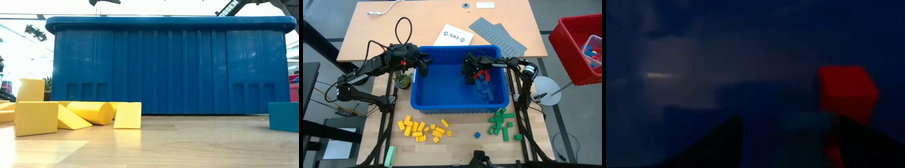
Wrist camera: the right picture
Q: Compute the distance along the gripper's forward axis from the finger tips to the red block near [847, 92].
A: 1.1 cm
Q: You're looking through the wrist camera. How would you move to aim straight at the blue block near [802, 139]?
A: Right 0.7 cm; down 0.7 cm
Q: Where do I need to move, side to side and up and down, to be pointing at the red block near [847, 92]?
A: Right 3.3 cm; up 1.2 cm
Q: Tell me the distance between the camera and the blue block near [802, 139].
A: 10.8 cm
